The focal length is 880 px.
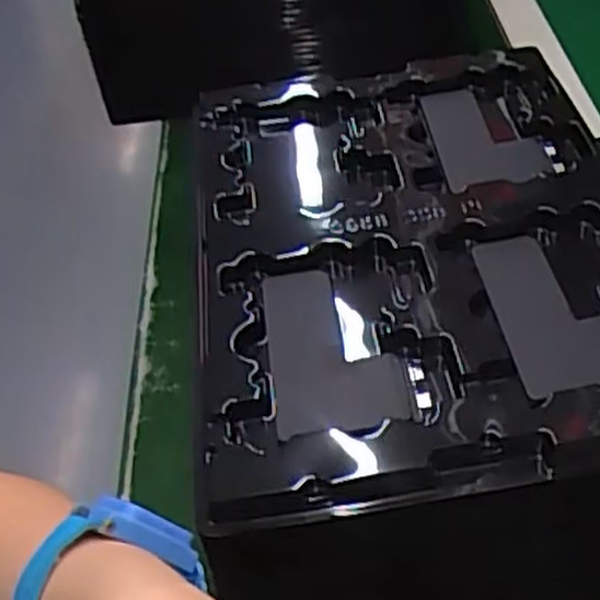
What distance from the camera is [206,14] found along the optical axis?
0.725 m

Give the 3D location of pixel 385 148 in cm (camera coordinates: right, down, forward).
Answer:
(4.6, -8.2, 46.8)

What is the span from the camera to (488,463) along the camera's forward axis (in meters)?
0.324

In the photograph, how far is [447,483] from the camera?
321 mm

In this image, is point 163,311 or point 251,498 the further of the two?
point 163,311

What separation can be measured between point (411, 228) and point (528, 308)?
74mm

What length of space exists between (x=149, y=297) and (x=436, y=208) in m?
0.222

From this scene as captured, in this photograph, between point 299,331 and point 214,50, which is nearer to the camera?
point 299,331

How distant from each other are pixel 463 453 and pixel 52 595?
0.483 ft

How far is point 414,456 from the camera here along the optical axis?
32.3 cm

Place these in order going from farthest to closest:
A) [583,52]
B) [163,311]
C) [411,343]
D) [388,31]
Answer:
[583,52], [388,31], [163,311], [411,343]

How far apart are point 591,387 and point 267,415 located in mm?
127

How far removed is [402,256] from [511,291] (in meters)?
0.056

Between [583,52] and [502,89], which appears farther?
[583,52]

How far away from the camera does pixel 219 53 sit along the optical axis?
76.4 cm

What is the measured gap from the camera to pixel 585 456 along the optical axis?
31.6 cm

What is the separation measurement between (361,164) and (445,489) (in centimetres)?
20.7

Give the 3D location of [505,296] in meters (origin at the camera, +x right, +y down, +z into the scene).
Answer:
(0.091, -0.002, 0.386)

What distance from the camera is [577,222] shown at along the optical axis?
412mm

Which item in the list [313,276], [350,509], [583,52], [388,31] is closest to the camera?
[350,509]

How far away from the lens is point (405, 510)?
0.319m

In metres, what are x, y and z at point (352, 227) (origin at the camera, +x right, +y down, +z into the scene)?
(0.025, -0.035, 0.421)

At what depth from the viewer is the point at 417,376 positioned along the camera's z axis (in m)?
0.361
